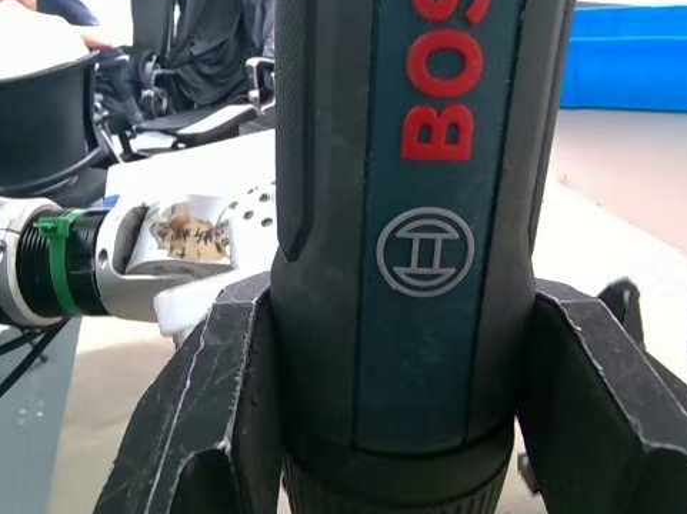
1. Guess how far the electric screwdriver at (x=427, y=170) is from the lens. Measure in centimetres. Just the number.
6.1
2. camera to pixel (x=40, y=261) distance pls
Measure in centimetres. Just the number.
27.4
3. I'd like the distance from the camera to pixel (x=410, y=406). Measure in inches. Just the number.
2.9
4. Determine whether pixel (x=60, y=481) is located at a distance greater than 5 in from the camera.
Yes.
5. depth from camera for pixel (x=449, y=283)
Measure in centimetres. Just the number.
6.6
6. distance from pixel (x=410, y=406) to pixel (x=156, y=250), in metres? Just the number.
0.216
